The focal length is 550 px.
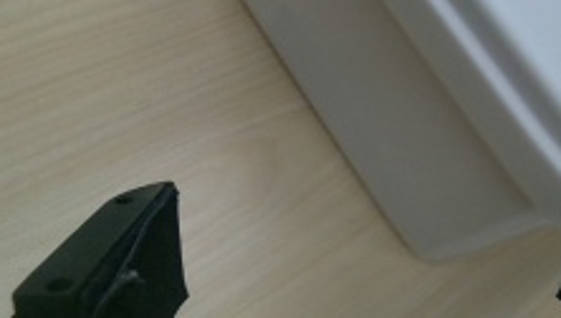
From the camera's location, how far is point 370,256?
26.8 cm

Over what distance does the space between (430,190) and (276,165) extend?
8.2cm

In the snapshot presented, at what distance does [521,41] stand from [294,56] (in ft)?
0.46

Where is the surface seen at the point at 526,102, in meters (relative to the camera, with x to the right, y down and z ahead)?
(0.071, -0.016, 0.153)

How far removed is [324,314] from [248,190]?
0.226ft

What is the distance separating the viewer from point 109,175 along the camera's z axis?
0.26 metres

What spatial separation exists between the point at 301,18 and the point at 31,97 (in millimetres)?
129

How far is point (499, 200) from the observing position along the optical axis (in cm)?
18.7

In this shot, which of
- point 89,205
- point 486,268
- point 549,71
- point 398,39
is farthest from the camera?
point 486,268

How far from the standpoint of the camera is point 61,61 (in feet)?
0.89

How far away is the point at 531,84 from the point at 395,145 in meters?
0.09

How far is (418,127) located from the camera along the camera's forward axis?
210 mm

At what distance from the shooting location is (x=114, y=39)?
28.2 cm

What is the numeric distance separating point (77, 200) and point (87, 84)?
0.189 ft

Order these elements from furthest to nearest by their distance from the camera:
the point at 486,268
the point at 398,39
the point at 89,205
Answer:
the point at 486,268 > the point at 89,205 > the point at 398,39

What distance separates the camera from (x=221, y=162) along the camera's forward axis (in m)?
0.27

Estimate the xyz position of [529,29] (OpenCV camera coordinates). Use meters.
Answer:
(0.070, -0.036, 0.149)

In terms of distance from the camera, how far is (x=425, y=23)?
167mm

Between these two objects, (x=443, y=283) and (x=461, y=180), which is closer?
(x=461, y=180)

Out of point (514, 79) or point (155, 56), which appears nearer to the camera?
point (514, 79)

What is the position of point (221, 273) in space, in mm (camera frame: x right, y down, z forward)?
(-27, 52, 250)

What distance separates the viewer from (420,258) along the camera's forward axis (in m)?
0.27
